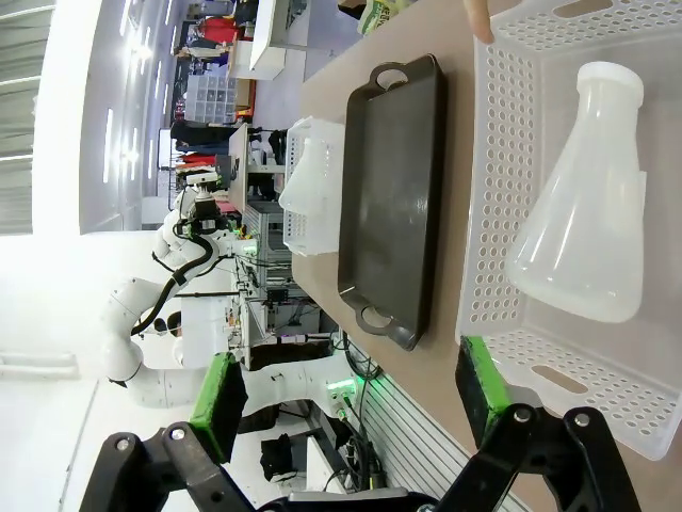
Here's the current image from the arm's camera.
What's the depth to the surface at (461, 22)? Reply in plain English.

Relative to the camera, the surface at (461, 22) sits at a depth of 399 millimeters.

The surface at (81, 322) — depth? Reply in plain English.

The camera sees the surface at (81, 322) at a depth of 2975 millimeters.

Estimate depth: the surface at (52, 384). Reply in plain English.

The estimated depth of the surface at (52, 384) from the camera is 2805 millimeters.

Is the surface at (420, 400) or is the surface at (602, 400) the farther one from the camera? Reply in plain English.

Of the pair the surface at (420, 400) and the surface at (602, 400), the one farther out is the surface at (420, 400).

